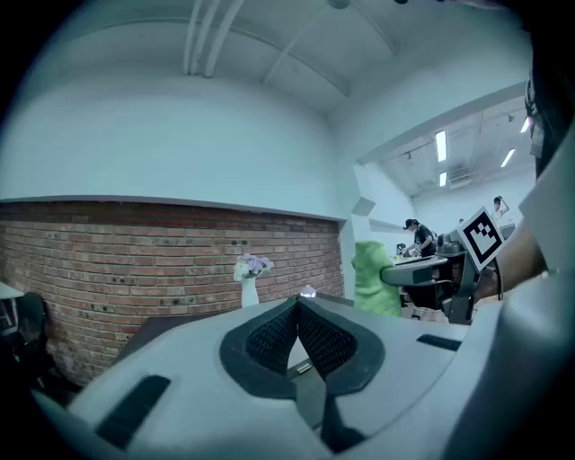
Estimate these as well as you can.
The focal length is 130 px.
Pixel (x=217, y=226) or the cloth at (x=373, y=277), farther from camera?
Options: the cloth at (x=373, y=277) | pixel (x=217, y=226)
pixel (x=217, y=226)
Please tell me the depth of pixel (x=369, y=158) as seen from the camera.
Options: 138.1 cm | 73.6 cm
138.1 cm
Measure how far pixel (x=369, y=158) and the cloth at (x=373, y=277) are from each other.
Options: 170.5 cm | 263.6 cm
170.5 cm
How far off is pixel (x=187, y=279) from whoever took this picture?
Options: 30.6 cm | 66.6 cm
66.6 cm
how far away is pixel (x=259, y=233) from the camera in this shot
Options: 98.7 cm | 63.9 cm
98.7 cm
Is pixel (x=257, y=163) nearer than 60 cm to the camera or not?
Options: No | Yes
No
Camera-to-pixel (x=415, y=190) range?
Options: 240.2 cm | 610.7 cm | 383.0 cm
383.0 cm
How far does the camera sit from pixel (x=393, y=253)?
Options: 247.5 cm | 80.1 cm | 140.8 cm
247.5 cm
